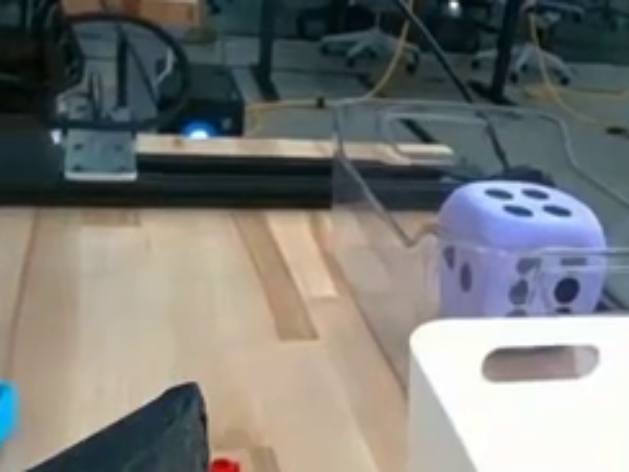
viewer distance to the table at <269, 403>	42.3 centimeters
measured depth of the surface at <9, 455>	37.1 centimeters
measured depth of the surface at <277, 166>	70.8 centimeters
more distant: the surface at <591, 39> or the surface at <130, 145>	The surface at <591, 39>
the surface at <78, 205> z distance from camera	63.5 centimeters
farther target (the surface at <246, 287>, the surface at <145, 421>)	The surface at <246, 287>
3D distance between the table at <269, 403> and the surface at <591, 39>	456.6 centimeters
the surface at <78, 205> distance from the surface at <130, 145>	7.9 centimeters
